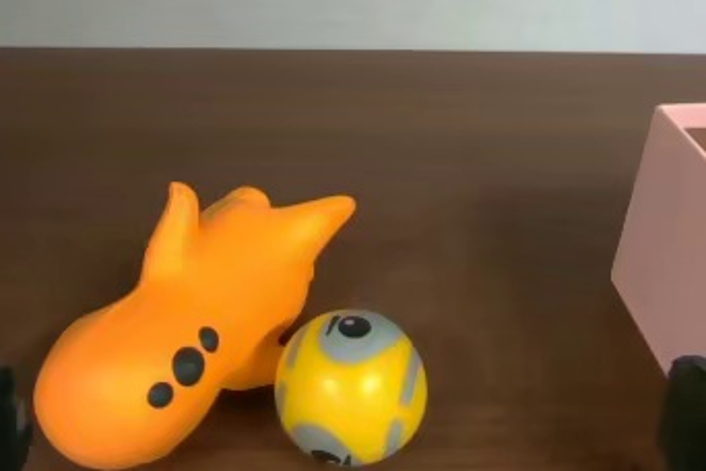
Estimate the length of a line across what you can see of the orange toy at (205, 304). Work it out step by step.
Physical size ≈ 12.6 cm
Edges: (87, 466), (275, 210)
Size in the image = √((275 − 87)² + (466 − 210)²) = 318 px
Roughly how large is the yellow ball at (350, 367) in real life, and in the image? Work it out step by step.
Physical size ≈ 5.5 cm
Edges: (350, 310), (350, 465)
Size in the image = 465 − 310 = 155 px
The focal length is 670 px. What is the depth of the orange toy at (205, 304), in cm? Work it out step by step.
Distance = focal length × physical size ÷ size in the image = 670 × 12.6 ÷ 318 = 26.5 cm
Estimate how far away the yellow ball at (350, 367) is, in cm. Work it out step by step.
Distance = focal length × physical size ÷ size in the image = 670 × 5.5 ÷ 155 = 23.8 cm
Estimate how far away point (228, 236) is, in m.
0.297
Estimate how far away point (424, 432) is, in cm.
27.5
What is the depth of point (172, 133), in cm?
48.8
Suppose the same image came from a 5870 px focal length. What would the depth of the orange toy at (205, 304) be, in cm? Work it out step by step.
Distance = focal length × physical size ÷ size in the image = 5870 × 12.6 ÷ 318 = 232.6 cm
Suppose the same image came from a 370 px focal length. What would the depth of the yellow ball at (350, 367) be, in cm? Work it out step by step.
Distance = focal length × physical size ÷ size in the image = 370 × 5.5 ÷ 155 = 13.1 cm
